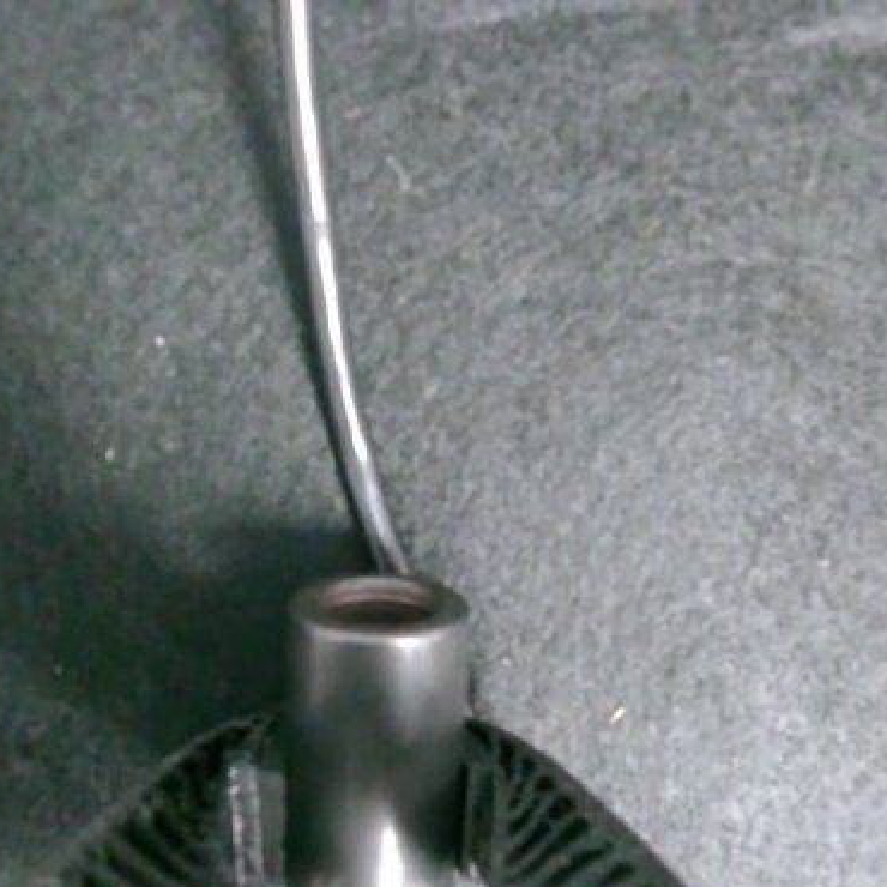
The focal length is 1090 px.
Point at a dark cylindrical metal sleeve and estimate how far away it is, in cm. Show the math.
Position in the image: (377, 641)
Endpoints: (289, 759), (459, 766)
Size in pixels = sqrt((459 - 289)^2 + (766 - 759)^2) = 170 px
Actual size: about 1.7 cm
Distance from the camera = focal length * actual size / size in pixels = 1090 * 1.7 / 170 = 10.9 cm
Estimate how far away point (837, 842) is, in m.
0.133
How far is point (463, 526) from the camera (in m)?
0.126
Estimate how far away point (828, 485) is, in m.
0.127
